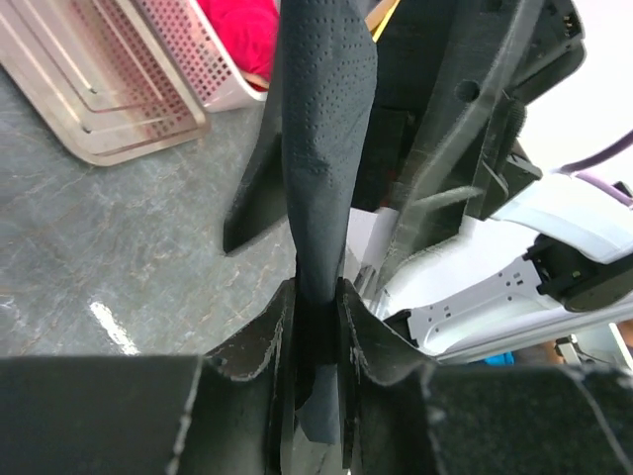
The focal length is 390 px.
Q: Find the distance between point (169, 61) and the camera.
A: The distance between the lens and point (169, 61) is 0.576 metres.
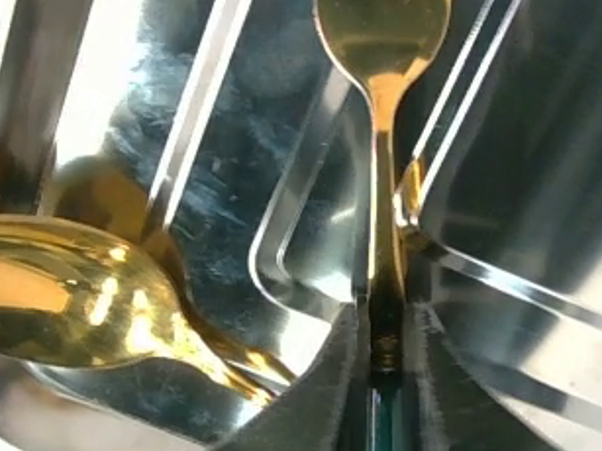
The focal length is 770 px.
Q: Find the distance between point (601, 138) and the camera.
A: The distance between the lens and point (601, 138) is 0.139 metres.
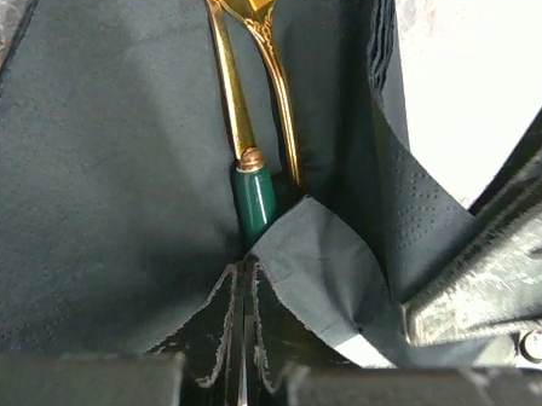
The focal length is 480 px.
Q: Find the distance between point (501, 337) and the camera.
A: The distance between the lens and point (501, 337) is 0.411 metres.
